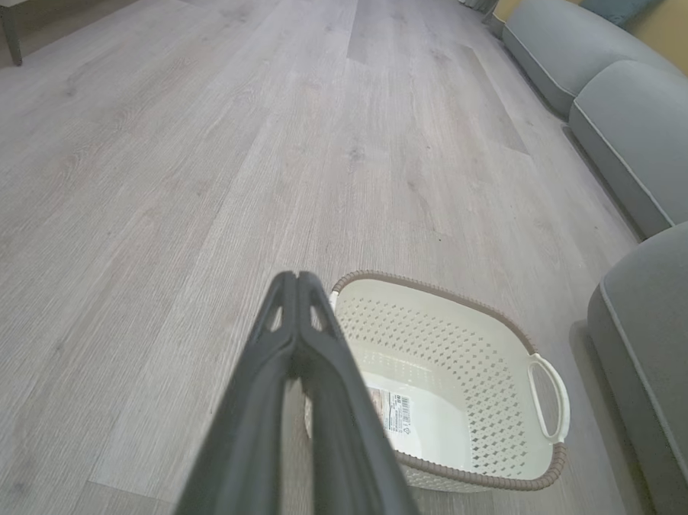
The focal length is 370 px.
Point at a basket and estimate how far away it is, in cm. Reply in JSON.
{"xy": [447, 358], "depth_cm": 59.5}
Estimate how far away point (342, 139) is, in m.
1.074
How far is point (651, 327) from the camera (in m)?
0.589
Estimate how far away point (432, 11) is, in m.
2.711
